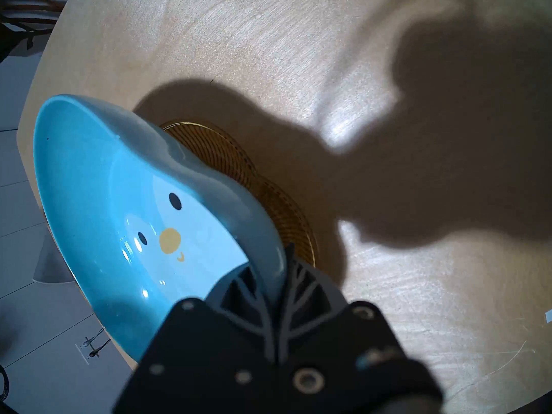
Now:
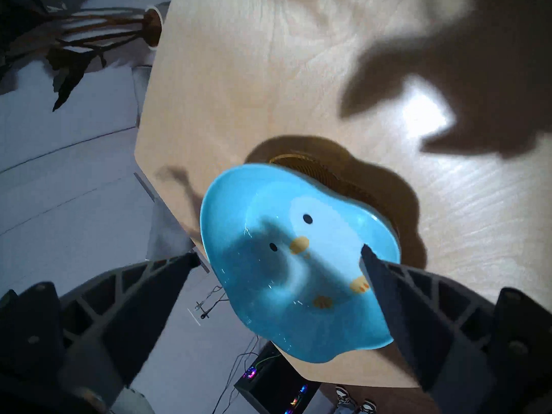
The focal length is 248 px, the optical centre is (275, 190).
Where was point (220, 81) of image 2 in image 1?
[110, 39]
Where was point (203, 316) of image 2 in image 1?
[92, 354]
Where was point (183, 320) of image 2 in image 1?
[71, 356]
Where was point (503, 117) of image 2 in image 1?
[428, 86]
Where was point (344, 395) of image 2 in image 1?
out of view
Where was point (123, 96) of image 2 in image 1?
hidden
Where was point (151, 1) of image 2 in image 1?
out of view
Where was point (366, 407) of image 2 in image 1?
out of view
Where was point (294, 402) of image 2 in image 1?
out of view
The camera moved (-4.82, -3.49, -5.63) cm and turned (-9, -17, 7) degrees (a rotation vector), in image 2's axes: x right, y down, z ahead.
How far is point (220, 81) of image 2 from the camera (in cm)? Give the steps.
Same point in image 1: (110, 39)
Lens distortion: too large to triangulate
Depth by eye ≈ 27.7 cm
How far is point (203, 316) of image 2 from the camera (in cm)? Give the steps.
Same point in image 1: (92, 354)
Lens distortion: too large to triangulate
Depth by eye ≈ 197.7 cm
